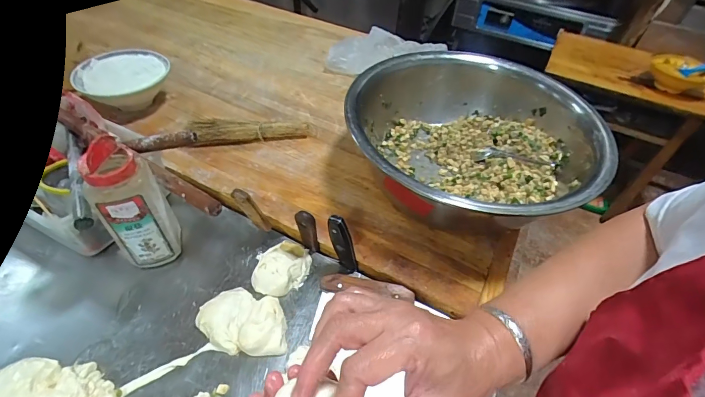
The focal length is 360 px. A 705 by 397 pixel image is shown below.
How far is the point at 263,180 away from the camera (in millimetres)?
741

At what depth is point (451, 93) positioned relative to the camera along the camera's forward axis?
85.5 cm

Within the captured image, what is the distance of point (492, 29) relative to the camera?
1.853m

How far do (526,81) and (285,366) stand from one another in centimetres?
71.5

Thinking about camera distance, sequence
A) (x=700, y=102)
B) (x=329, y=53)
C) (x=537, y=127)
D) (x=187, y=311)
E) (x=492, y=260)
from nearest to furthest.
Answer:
1. (x=187, y=311)
2. (x=492, y=260)
3. (x=537, y=127)
4. (x=329, y=53)
5. (x=700, y=102)

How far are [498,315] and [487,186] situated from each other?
0.445 metres

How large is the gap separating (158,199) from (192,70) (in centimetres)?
63.9

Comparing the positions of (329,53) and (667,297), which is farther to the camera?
(329,53)

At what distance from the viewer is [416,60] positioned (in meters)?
0.813

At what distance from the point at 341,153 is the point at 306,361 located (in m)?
0.624

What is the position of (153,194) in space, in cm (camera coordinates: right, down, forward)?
(-29.5, -0.6, 53.9)

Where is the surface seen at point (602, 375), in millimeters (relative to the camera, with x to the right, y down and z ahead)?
(149, 105, 218)

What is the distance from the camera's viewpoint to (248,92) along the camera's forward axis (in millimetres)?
985

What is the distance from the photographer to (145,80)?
2.992ft

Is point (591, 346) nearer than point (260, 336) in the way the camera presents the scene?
Yes

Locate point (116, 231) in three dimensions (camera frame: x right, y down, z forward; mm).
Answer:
(-351, 49, 541)

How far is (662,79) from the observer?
133.5 cm

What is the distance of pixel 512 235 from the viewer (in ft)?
2.115

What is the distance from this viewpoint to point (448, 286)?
0.596 meters

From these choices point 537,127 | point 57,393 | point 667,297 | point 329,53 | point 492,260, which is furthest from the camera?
point 329,53

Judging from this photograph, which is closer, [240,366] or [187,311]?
[240,366]

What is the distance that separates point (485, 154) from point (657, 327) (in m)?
0.591

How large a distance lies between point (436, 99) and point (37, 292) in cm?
84.6
